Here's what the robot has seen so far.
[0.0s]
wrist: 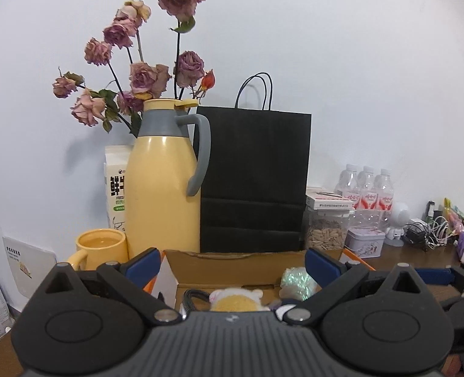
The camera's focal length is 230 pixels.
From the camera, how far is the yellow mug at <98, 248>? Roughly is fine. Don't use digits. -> Thirty-one centimetres
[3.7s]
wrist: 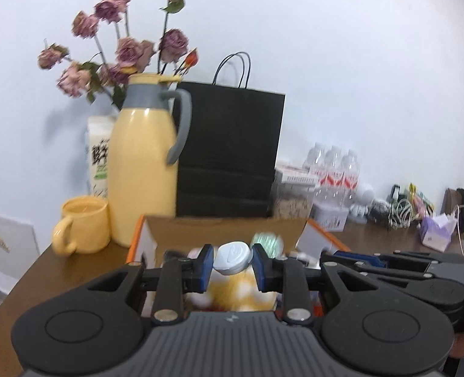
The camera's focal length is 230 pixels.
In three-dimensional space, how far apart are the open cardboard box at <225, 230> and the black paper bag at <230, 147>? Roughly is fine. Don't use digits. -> Twenty centimetres
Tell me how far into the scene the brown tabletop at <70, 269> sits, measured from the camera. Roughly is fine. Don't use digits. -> Twenty-nine centimetres
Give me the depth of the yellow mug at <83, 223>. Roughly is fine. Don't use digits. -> Thirty-two centimetres
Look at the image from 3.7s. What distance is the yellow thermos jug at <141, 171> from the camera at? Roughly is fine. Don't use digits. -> Thirty-six centimetres
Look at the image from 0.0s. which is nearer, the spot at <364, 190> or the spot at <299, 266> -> The spot at <299, 266>
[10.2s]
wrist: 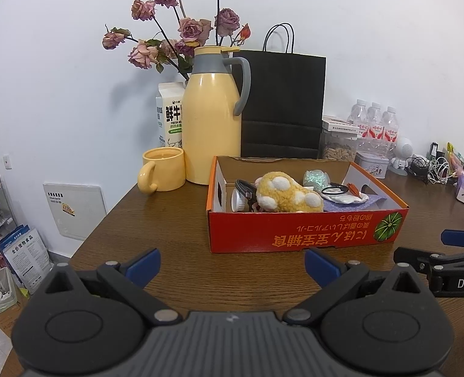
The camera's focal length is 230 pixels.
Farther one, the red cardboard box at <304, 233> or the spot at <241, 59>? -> The spot at <241, 59>
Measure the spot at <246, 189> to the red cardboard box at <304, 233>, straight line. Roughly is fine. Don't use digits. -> Thirteen centimetres
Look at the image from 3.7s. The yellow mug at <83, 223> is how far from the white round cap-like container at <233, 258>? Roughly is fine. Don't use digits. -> Thirty-two centimetres
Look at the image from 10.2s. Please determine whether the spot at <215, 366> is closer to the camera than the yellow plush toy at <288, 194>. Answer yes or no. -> Yes
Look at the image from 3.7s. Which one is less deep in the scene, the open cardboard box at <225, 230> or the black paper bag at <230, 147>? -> The open cardboard box
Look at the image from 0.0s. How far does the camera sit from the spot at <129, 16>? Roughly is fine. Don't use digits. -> Thirty-two centimetres
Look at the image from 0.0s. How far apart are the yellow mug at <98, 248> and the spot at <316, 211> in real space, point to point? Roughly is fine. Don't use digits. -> Forty-three centimetres
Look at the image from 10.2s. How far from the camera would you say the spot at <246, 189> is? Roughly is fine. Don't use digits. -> Thirty-eight centimetres
